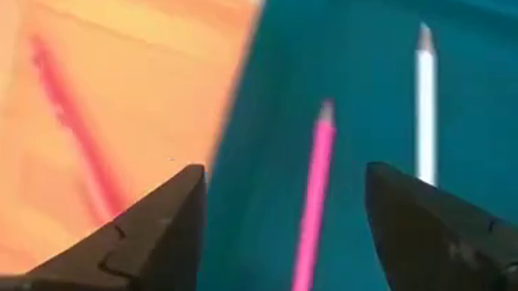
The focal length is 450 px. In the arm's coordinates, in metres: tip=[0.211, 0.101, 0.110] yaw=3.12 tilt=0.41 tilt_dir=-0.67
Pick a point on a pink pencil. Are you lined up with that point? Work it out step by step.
Pink pencil: pixel (322, 147)
Spot straight below the gripper: (345, 112)
Offset right in the image ≈ -0.011 m
Offset up in the image ≈ -0.018 m
Image right, in the arm's axes = (cos(yaw), sin(yaw)) = (cos(3.12), sin(3.12)) = (-1.000, 0.022)
Image up, in the arm's axes = (-sin(yaw), cos(yaw)) = (-0.022, -1.000)
Move = offset right × image right + offset up × image up = -0.011 × (-1.000, 0.022) + (-0.018) × (-0.022, -1.000) = (0.011, 0.018) m
New position = tip + move = (0.211, 0.101) + (0.011, 0.018) = (0.222, 0.119) m
Distance to move = √(0.011² + 0.018²) = 0.021 m
Lined up (within 0.02 m)? 0.021 ≥ 0.02, so no
